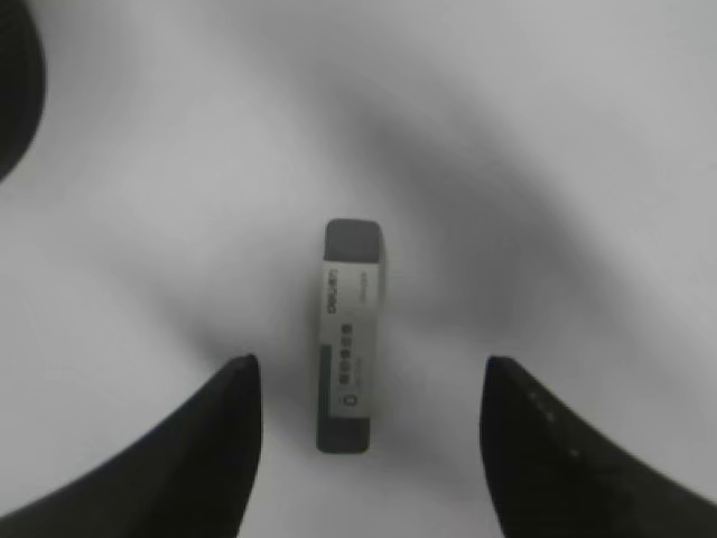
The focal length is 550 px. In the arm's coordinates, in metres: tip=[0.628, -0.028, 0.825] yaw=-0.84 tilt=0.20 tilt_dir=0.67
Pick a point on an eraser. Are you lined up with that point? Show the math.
Eraser: pixel (351, 337)
Spot straight below the gripper: (367, 352)
Offset right in the image ≈ -0.004 m
Offset up in the image ≈ 0.004 m
Image right, in the arm's axes = (cos(yaw), sin(yaw)) = (cos(-0.84), sin(-0.84)) = (0.667, -0.745)
Image up, in the arm's axes = (-sin(yaw), cos(yaw)) = (0.745, 0.667)
Move = offset right * image right + offset up * image up = -0.004 * (0.667, -0.745) + 0.004 * (0.745, 0.667) = (0.000, 0.006) m
Goal = tip + move = (0.628, -0.028) + (0.000, 0.006) = (0.628, -0.022) m
Length of the move = sqrt(0.000^2 + 0.006^2) = 0.006 m
Lined up (within 0.02 m)? 0.006 < 0.02, so yes
